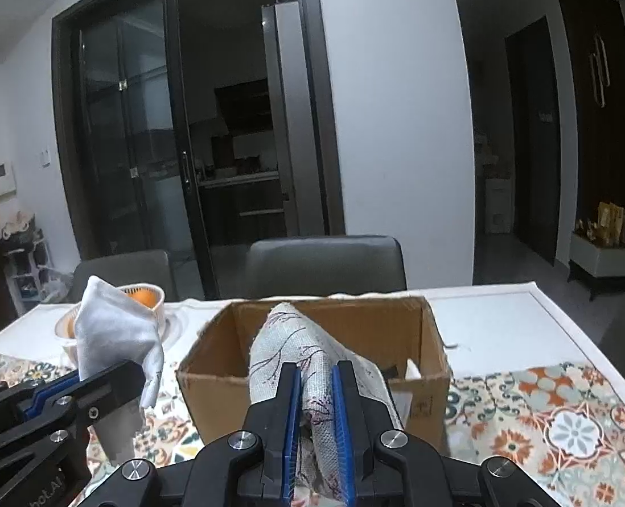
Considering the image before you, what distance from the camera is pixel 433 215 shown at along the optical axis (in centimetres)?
144.0

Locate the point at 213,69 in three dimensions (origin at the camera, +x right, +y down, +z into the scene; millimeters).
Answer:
(-1042, -1964, 3252)

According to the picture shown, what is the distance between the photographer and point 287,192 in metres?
1.747

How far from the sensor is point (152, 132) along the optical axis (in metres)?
1.601

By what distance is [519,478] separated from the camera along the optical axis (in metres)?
0.054

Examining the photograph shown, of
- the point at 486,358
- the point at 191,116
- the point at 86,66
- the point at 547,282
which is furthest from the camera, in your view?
the point at 191,116

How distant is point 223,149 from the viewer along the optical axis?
370.3cm

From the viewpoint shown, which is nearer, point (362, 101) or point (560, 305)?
point (362, 101)

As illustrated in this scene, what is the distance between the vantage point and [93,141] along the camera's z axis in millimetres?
1650

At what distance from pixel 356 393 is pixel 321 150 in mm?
1425

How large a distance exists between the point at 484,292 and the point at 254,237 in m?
3.042

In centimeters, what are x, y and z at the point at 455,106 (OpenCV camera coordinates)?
(58.6, -62.0, 127.8)

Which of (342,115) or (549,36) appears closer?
(342,115)

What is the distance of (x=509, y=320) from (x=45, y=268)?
7.412 feet

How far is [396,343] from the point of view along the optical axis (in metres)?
0.381

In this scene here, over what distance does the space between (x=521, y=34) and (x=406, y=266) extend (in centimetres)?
262.2

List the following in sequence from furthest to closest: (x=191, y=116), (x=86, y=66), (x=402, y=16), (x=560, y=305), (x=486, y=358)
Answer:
1. (x=191, y=116)
2. (x=560, y=305)
3. (x=86, y=66)
4. (x=402, y=16)
5. (x=486, y=358)

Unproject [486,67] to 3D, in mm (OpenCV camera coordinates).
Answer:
(1747, -1920, 2886)

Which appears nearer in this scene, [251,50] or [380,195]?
[380,195]

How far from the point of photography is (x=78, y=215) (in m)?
1.711

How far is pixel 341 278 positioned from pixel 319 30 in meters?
1.116

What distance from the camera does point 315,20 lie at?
4.095 feet

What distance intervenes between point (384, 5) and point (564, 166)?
73.66 inches
